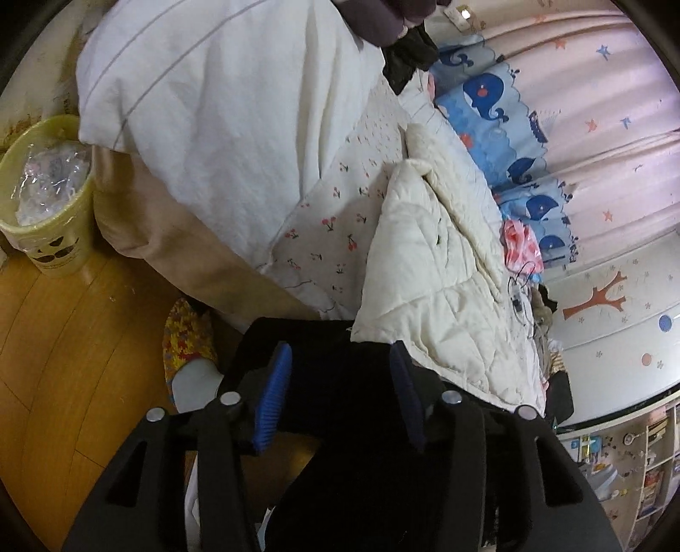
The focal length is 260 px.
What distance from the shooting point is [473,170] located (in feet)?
3.22

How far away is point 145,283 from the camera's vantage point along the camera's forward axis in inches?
16.30

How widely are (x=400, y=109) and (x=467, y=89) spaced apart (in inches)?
23.78

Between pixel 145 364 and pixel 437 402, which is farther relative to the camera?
pixel 145 364

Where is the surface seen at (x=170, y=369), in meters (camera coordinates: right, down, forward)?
(-0.307, 0.158, 0.381)

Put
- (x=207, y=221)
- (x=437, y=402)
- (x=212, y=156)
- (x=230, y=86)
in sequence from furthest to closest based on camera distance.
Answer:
(x=207, y=221), (x=212, y=156), (x=230, y=86), (x=437, y=402)

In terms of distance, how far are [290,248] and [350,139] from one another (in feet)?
0.43

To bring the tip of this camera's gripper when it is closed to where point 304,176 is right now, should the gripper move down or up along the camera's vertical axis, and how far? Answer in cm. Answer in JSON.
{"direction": "up", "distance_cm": 13.0}

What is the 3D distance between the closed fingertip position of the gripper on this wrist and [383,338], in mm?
43

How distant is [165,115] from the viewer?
0.14 meters

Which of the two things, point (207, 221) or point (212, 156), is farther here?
point (207, 221)

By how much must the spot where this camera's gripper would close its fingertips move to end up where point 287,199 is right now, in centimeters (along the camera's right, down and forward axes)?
(-4.8, -11.2, 10.1)

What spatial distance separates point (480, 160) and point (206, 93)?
53.29 inches

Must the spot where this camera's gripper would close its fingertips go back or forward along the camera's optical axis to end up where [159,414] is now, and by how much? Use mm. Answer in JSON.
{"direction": "back", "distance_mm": 69}

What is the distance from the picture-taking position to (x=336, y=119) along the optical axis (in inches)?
8.26

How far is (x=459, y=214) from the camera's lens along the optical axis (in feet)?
1.32

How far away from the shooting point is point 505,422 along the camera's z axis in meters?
0.06

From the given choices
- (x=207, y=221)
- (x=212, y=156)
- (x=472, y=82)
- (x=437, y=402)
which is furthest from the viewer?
(x=472, y=82)

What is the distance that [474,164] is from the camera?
1014 millimetres

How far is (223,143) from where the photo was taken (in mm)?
183

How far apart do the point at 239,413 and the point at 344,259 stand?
0.22 metres

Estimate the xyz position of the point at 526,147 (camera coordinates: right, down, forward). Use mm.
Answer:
(965, -697, 949)

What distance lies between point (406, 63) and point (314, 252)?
790 mm

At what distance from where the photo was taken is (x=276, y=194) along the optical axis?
22.6cm

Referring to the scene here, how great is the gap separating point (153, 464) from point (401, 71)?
0.96 metres

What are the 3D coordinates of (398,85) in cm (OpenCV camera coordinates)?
(19.0, -63.6, 65.1)
